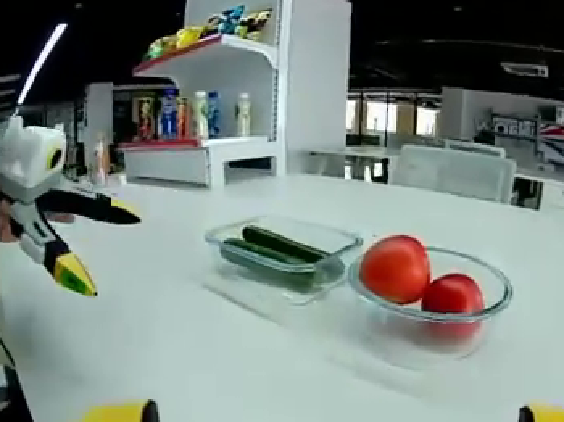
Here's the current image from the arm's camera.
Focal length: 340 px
Q1. Depth check: is the point at [260, 416] in front of the point at [355, 94] from the camera's point of view?
A1. Yep.

Q2. Distance of the point at [326, 68] from the lens in millimetres?
A2. 3295

Q3. Say which is more distant from the camera: the point at [487, 376] or the point at [319, 65].
A3. point at [319, 65]

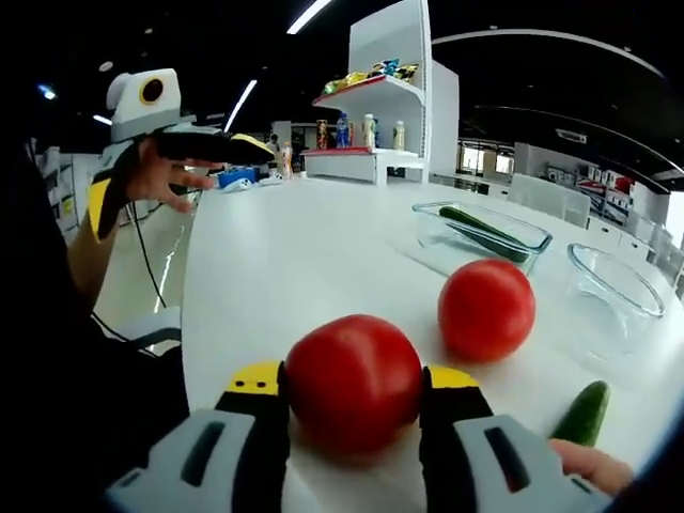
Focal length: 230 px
Q4. Depth check: is the point at [309, 139] in front of the point at [381, 188] from the camera's point of view?
A4. Nope.

Q5. Distance of the point at [428, 274] from the lens in millimetres?
A5. 256

Q6. Say which is more distant from the camera: the point at [295, 130] or the point at [244, 94].
A6. point at [295, 130]

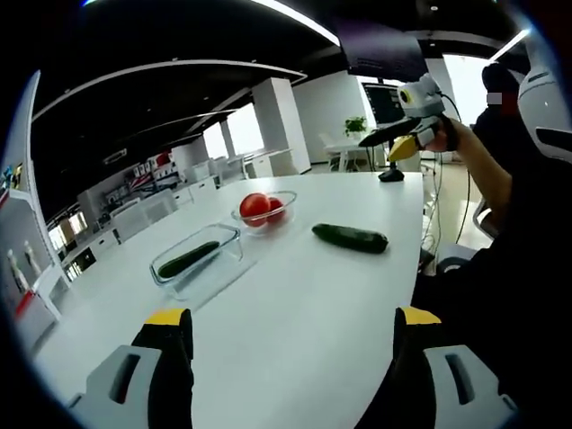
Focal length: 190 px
Q7. Depth check: is the point at [287, 239] in front of the point at [343, 304] from the camera's point of view?
A7. Nope.

Q8. Distance of the point at [448, 235] from the lens in millimetres?
A8. 1225

Q9. Say which is more distant from the camera: the point at [403, 242] or the point at [280, 155].
A9. point at [280, 155]

